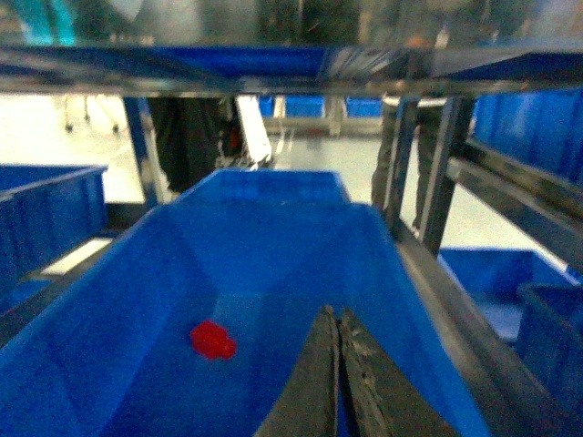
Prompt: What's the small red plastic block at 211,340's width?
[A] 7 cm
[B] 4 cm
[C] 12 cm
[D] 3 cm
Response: [B]

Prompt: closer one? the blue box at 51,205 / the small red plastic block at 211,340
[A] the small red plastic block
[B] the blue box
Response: [A]

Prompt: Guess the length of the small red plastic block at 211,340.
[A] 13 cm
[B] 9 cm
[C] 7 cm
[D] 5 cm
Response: [C]

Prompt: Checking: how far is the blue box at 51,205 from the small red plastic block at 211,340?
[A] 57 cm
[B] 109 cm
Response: [A]

